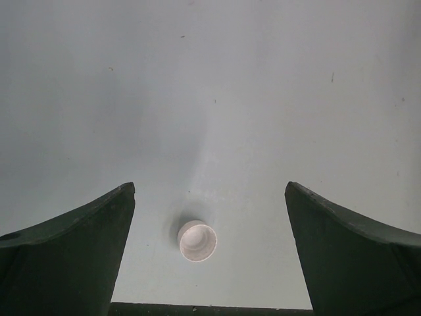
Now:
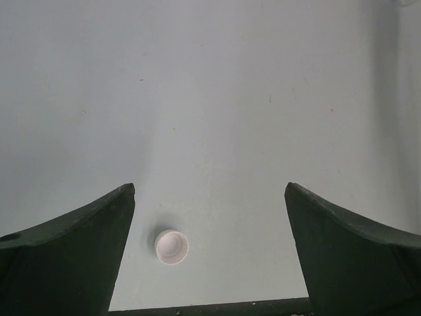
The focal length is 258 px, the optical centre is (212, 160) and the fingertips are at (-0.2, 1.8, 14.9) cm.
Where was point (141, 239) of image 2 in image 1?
[163, 227]
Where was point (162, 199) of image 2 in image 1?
[192, 184]
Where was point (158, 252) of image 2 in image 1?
[182, 245]
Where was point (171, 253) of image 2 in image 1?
[195, 248]
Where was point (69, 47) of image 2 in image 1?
out of view
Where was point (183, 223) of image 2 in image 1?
[213, 214]
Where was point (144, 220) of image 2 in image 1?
[169, 206]
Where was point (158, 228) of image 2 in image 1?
[184, 217]
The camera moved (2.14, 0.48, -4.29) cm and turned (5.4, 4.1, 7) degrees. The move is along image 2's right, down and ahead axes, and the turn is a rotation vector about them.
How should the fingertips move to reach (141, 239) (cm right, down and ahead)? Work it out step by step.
Match in image 1: (163, 227)
Lens distortion: small
Without the rotation = (163, 227) rotated by (-5.4, -4.1, -7) degrees = (152, 262)
Shift in y = 262 − 239 = 23 px
Pixels from centre = 262 − 160 = 102 px
Depth = (focal length × move down − pixels from centre × move ahead) / shift = (258 × 0.48 − 102 × (-4.29)) / 23 = (123.84 − (-437.58)) / 23 = 561.42 / 23 = 24.4 cm
Right of the camera ≈ -6.8 cm
Down from the camera ≈ 7.6 cm
Offset = (right, down, depth) − fingertips = (-6.8, 7.6, 24.4) − (-0.2, 1.8, 14.9) = (-6.6, 5.8, 9.5) cm
Would closing now pinch that exact spot? no
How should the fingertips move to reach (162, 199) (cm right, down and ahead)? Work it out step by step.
Match in image 1: (192, 184)
Lens distortion: small
Without the rotation = (192, 184) rotated by (-5.4, -4.1, -7) degrees = (178, 213)
Shift in x = 178 − 162 = 16 px
Pixels from centre = 178 − 212 = -34 px
Depth = (focal length × move right − pixels from centre × move ahead) / shift = (258 × 2.14 − (-34) × (-4.29)) / 16 = (552.12 − 145.86) / 16 = 406.26 / 16 = 25.4 cm
Right of the camera = (x − centre x) × depth / focal length = (162 − 212) × 25.4 / 258 = -4.9 cm
Down from the camera = (y − centre y) × depth / focal length = (199 − 160) × 25.4 / 258 = 3.8 cm
Offset = (right, down, depth) − fingertips = (-4.9, 3.8, 25.4) − (-0.2, 1.8, 14.9) = (-4.7, 2.0, 10.5) cm
Would closing now pinch that exact spot? no
